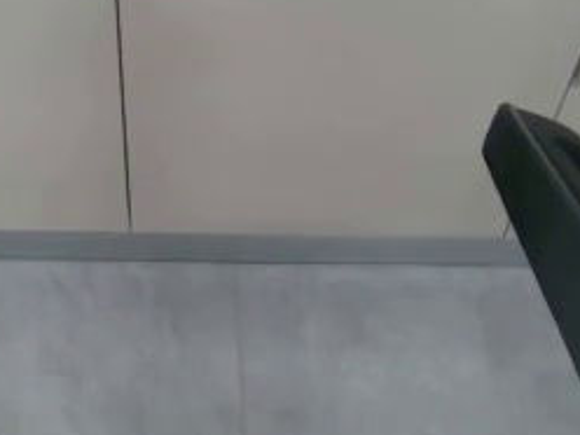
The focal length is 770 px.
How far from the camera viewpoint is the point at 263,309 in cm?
96.8

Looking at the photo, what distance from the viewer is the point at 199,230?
881mm

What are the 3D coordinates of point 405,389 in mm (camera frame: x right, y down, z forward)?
(126, 195, 912)

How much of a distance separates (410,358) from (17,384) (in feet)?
1.519

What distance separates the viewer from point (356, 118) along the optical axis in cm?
77.2

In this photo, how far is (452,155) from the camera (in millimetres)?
823

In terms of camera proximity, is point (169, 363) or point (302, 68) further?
point (169, 363)

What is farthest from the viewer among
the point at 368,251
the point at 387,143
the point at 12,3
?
the point at 368,251

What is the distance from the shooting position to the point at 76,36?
660mm

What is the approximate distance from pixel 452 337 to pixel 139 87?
1.630 ft

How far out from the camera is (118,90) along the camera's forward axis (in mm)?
714

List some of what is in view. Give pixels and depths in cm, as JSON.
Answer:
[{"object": "floor", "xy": [178, 373], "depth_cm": 89.6}]

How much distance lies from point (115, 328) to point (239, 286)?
6.64 inches

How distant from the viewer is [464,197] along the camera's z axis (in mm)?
875

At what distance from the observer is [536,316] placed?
994 mm

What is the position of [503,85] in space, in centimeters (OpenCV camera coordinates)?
(19.8, -12.7, 75.9)

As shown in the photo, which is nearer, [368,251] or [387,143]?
[387,143]

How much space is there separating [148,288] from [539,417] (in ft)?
1.553
